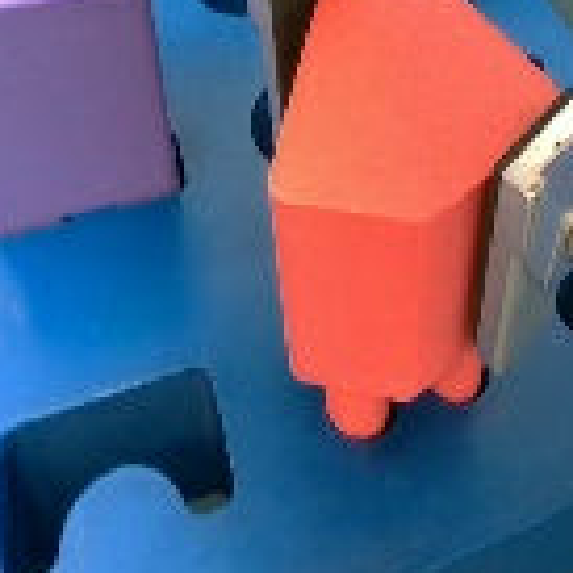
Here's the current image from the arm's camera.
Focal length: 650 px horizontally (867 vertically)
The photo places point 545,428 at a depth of 15.6 cm.
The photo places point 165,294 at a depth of 18.1 cm.
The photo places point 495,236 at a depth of 11.0 cm.
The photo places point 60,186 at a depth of 18.9 cm.
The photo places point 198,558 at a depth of 14.3 cm.
